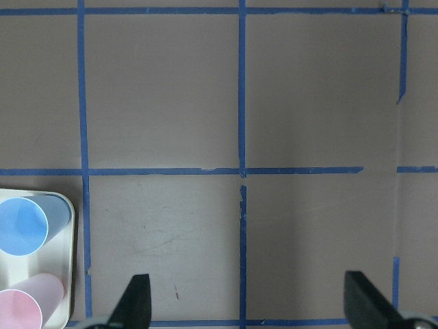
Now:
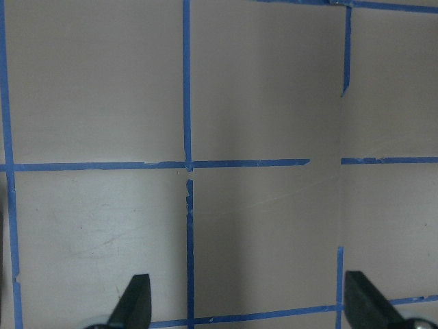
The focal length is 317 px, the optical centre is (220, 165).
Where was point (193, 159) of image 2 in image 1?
[246, 166]
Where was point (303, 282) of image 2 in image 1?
hidden
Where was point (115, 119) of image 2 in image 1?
[176, 129]
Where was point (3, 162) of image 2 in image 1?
[80, 167]
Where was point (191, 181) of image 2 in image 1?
[244, 187]
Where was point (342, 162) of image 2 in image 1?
[398, 171]
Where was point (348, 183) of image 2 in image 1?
[405, 192]
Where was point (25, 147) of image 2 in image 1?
[98, 153]
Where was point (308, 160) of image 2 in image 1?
[361, 168]
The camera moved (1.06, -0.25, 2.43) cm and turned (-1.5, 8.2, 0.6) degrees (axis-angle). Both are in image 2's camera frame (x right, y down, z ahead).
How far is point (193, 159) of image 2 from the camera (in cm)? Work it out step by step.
In image 1: (246, 166)
Lens distortion: small
With the camera's turn undone = (246, 166) rotated by (1.5, -8.2, -0.6) degrees = (201, 158)
Shift in x = 201 - 193 = 8 px, too small to triangulate
Depth by eye ≈ 46.2 cm
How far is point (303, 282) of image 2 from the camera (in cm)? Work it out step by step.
In image 1: hidden, so can't triangulate
Depth by eye ≈ 50.4 cm
